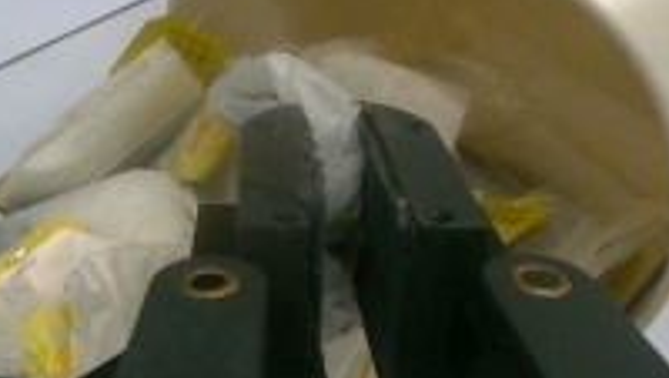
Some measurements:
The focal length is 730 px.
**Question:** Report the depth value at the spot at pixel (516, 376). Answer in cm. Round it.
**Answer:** Approx. 7 centimeters.

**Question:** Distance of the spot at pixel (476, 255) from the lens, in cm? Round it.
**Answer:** Approx. 8 centimeters.

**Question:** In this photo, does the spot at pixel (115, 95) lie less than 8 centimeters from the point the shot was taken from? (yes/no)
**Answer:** No.

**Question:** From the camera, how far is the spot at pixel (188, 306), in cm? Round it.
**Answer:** Approx. 7 centimeters.

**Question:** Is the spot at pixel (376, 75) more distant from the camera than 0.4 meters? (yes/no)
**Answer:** No.

